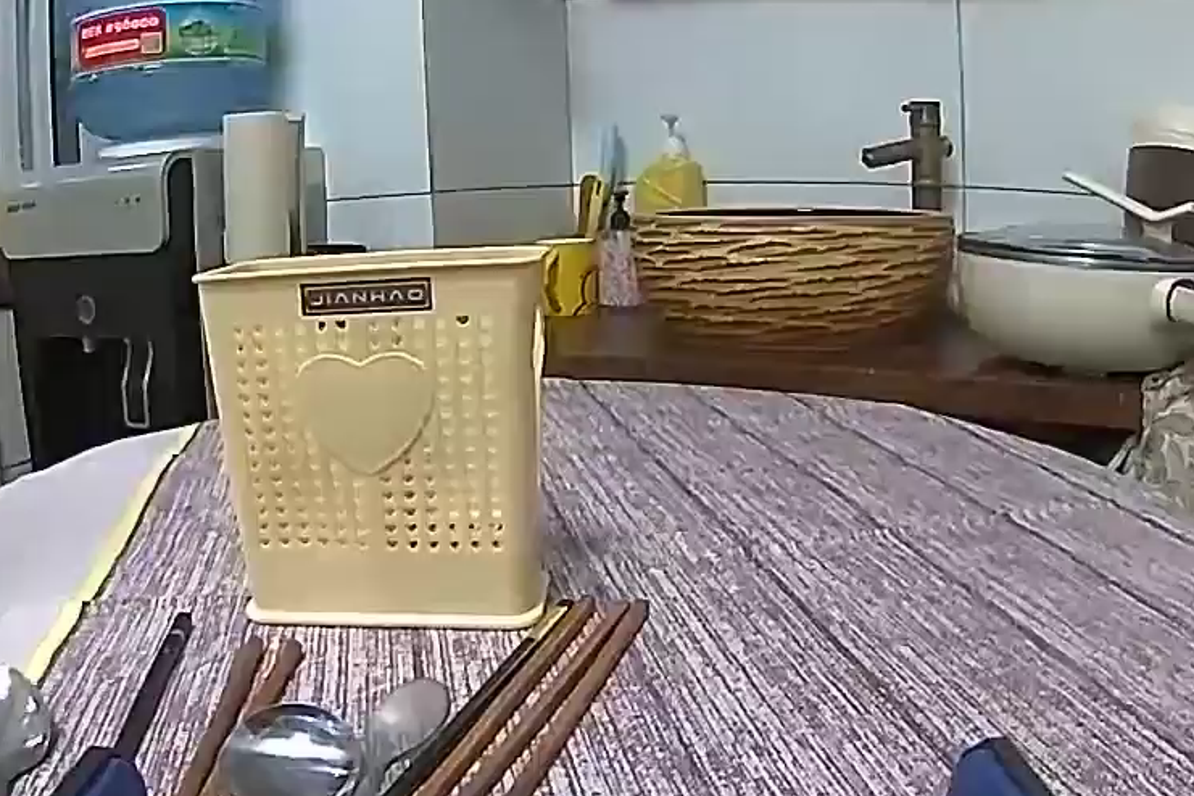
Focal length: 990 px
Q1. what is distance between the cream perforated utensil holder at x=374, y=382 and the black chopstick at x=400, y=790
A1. Roughly 164 mm.

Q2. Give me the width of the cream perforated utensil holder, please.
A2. It measures about 132 mm.

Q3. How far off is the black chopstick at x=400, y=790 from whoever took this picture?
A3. About 291 mm.

